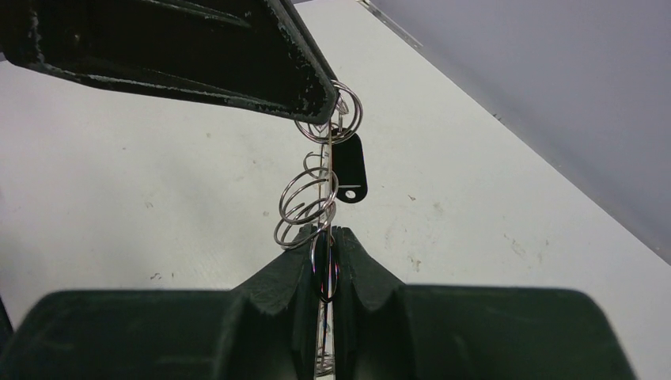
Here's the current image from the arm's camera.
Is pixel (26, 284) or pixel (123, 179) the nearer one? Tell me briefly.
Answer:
Pretty sure it's pixel (26, 284).
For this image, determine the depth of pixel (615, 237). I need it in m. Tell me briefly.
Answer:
0.525 meters or so.
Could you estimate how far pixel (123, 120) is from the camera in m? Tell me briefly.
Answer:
Estimated at 0.426 meters.
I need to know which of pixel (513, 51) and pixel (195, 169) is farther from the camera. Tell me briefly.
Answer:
Pixel (513, 51) is the more distant one.
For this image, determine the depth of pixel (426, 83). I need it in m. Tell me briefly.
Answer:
Maybe 0.635 meters.
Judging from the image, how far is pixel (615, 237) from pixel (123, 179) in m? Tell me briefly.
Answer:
Around 0.692 meters, point to point.
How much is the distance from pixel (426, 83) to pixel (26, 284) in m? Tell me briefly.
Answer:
Roughly 0.624 meters.
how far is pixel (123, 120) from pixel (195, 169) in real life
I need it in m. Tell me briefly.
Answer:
My estimate is 0.116 meters.
